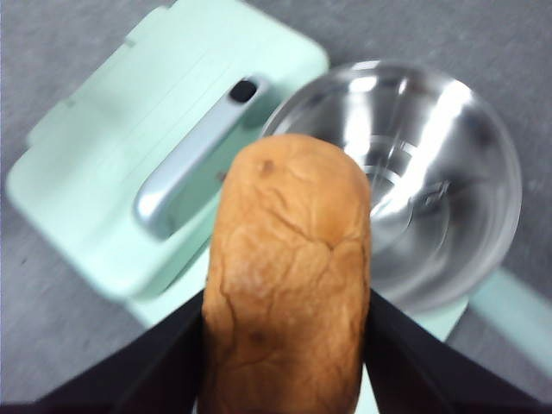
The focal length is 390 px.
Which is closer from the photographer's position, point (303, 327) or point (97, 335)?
point (303, 327)

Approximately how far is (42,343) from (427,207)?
0.36 m

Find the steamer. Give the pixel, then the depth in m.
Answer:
(423,181), 0.260 m

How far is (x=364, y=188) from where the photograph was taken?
0.11 meters

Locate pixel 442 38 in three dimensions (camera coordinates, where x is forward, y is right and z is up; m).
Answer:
(0.424, 0.172, 0.182)

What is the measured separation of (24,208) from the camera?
0.31 meters

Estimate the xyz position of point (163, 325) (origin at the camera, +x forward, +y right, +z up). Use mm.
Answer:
(95, -29, -29)

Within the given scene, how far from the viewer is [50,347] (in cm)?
36.1

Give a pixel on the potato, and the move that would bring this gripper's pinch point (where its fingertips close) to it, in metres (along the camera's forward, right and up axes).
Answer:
(289, 276), offset (-0.026, 0.001, 0.012)

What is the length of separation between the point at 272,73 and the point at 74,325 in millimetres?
292

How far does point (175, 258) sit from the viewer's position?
293 millimetres

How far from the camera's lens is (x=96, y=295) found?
0.37 meters

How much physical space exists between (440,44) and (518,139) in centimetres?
13.2

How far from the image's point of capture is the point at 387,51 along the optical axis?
0.43 meters

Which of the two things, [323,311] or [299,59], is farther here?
[299,59]

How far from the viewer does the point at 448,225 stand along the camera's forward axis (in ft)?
0.79

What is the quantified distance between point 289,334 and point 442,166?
7.52 inches

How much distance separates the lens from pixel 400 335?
3.45 inches

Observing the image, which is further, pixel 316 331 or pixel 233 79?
pixel 233 79
